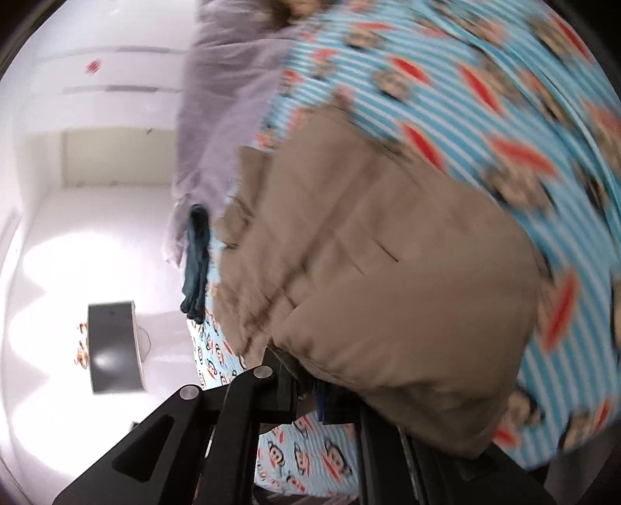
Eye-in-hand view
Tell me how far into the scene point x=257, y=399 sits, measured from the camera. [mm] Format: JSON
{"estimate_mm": 68}
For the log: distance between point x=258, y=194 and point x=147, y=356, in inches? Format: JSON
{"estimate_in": 64.8}
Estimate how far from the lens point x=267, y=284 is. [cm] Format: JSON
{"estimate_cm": 36.6}
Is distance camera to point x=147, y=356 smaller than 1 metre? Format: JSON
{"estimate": false}
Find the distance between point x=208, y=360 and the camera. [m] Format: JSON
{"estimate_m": 0.803}
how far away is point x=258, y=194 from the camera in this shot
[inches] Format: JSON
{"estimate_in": 16.4}
